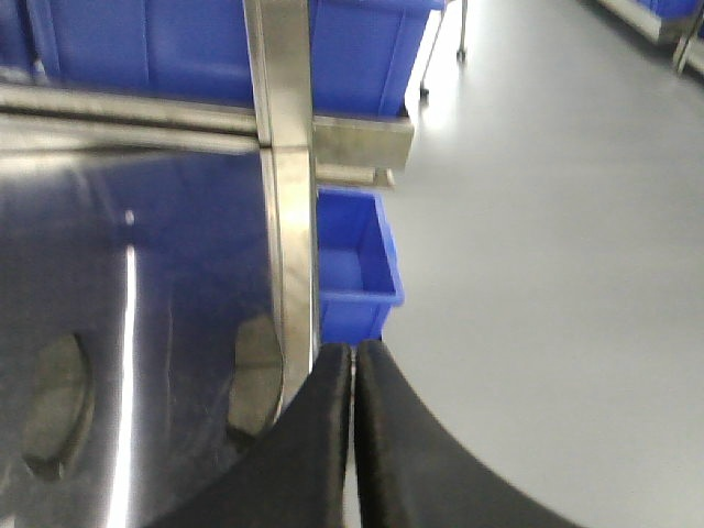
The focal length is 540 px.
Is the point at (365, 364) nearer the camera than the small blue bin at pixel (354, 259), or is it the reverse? point at (365, 364)
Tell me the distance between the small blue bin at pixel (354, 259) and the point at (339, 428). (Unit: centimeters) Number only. 138.4
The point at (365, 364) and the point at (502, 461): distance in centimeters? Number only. 128.0
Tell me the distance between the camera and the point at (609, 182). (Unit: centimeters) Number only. 216.3
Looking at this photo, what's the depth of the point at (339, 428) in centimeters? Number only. 8.5
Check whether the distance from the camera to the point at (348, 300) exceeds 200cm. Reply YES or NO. NO
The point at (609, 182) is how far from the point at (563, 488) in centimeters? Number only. 134.8
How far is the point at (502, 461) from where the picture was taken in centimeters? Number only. 125.1
